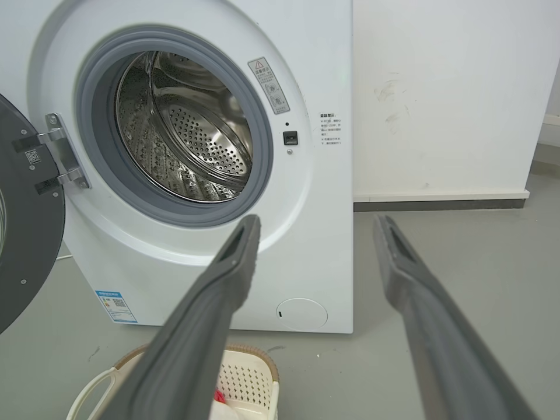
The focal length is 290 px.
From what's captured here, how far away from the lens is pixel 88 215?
0.615 metres

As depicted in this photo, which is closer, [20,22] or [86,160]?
[20,22]

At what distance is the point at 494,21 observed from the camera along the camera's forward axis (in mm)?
761

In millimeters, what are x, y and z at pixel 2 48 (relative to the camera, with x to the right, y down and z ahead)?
(-433, -252, 464)

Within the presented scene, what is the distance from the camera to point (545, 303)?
0.663m

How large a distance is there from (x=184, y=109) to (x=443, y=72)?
2.665 ft

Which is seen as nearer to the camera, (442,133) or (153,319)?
(153,319)

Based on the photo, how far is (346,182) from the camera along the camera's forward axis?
0.463 meters

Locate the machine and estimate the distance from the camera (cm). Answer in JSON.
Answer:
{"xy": [301, 192], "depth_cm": 50.3}

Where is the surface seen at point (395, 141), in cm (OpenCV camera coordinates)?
(41.3, -24.7, 99.3)

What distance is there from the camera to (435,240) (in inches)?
37.09

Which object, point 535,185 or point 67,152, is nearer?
point 67,152

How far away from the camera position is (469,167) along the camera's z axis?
0.987 m

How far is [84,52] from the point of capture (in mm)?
463

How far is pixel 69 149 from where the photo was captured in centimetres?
55.5

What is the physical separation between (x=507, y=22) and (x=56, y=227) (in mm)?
1235

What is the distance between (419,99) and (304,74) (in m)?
0.694

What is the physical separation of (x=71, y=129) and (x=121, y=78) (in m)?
0.126
